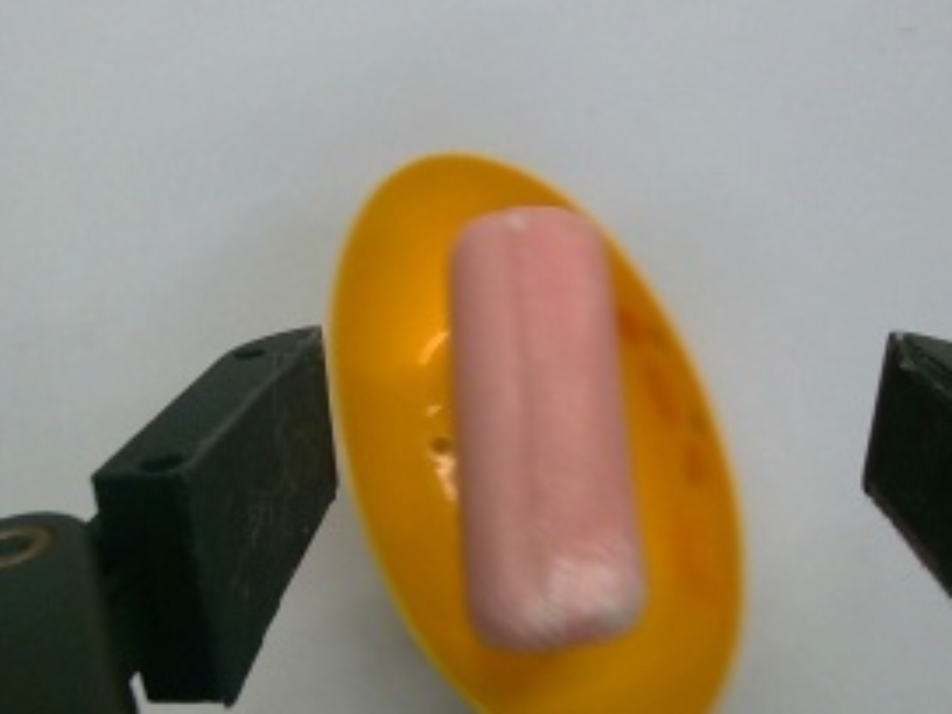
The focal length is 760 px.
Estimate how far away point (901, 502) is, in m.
0.098
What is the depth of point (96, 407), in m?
0.191
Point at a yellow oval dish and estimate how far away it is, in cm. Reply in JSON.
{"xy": [600, 705], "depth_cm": 14.1}
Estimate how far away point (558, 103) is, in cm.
23.9
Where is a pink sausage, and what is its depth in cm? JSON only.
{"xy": [554, 568], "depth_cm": 12.0}
